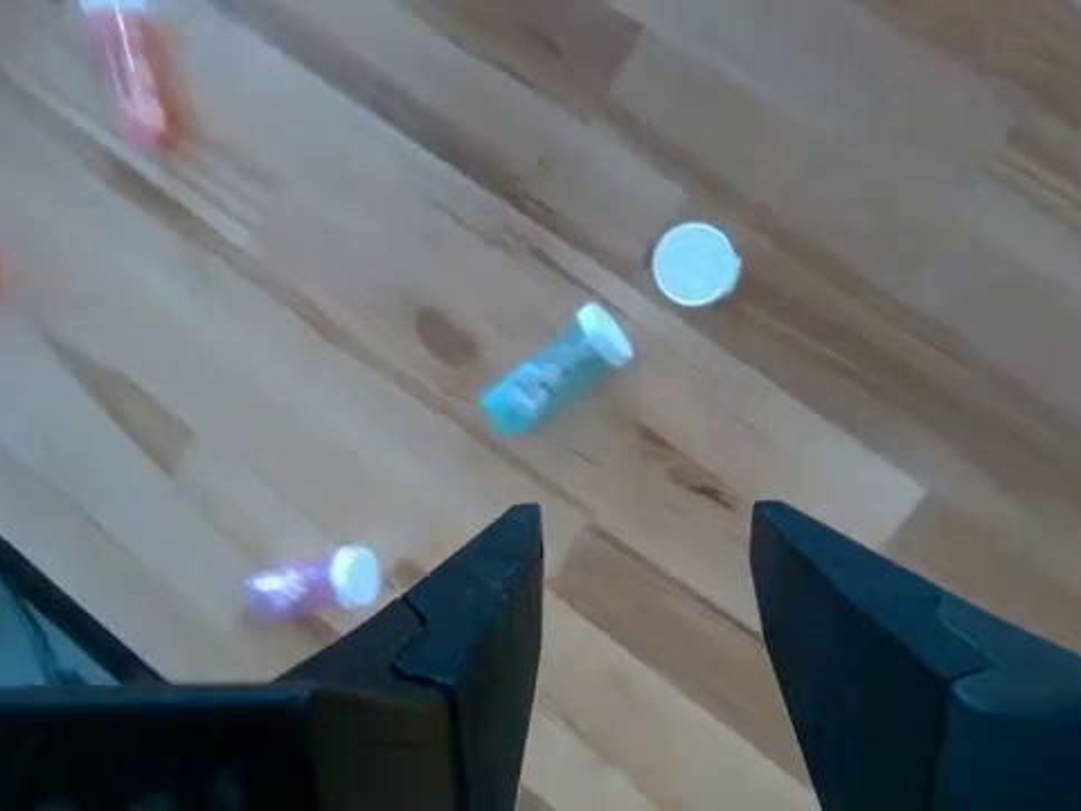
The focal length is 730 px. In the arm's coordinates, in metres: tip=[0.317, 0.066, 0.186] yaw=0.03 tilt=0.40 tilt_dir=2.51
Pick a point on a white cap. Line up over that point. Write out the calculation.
White cap: pixel (697, 262)
Spot straight below the gripper: (771, 399)
Offset right in the picture ≈ -0.020 m
Offset up in the picture ≈ 0.050 m
Picture right, in the arm's axes = (cos(yaw), sin(yaw)) = (cos(0.03), sin(0.03)) = (1.000, 0.030)
Picture up, in the arm's axes = (-sin(yaw), cos(yaw)) = (-0.030, 1.000)
Move = offset right × picture right + offset up × picture up = -0.020 × (1.000, 0.030) + 0.050 × (-0.030, 1.000) = (-0.022, 0.049) m
New position = tip + move = (0.317, 0.066) + (-0.022, 0.049) = (0.295, 0.115) m
Distance to move = √((-0.022)² + 0.049²) = 0.054 m
Lined up before the move (within 0.02 m)? 0.054 ≥ 0.02, so no
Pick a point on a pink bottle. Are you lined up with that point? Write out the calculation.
Pink bottle: pixel (296, 589)
Spot straight below the gripper: (771, 399)
Offset right in the picture ≈ -0.221 m
Offset up in the picture ≈ -0.100 m
Picture right, in the arm's axes = (cos(yaw), sin(yaw)) = (cos(0.03), sin(0.03)) = (1.000, 0.030)
Picture up, in the arm's axes = (-sin(yaw), cos(yaw)) = (-0.030, 1.000)
Move = offset right × picture right + offset up × picture up = -0.221 × (1.000, 0.030) + (-0.100) × (-0.030, 1.000) = (-0.218, -0.107) m
New position = tip + move = (0.317, 0.066) + (-0.218, -0.107) = (0.099, -0.041) m
Distance to move = √((-0.218)² + (-0.107)²) = 0.243 m
Lined up (within 0.02 m)? 0.243 ≥ 0.02, so no
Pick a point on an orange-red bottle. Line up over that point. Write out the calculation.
Orange-red bottle: pixel (147, 111)
Spot straight below the gripper: (771, 399)
Offset right in the picture ≈ -0.294 m
Offset up in the picture ≈ 0.130 m
Picture right, in the arm's axes = (cos(yaw), sin(yaw)) = (cos(0.03), sin(0.03)) = (1.000, 0.030)
Picture up, in the arm's axes = (-sin(yaw), cos(yaw)) = (-0.030, 1.000)
Move = offset right × picture right + offset up × picture up = -0.294 × (1.000, 0.030) + 0.130 × (-0.030, 1.000) = (-0.298, 0.121) m
New position = tip + move = (0.317, 0.066) + (-0.298, 0.121) = (0.019, 0.187) m
Distance to move = √((-0.298)² + 0.121²) = 0.322 m
Lined up before the move (within 0.02 m)? 0.322 ≥ 0.02, so no
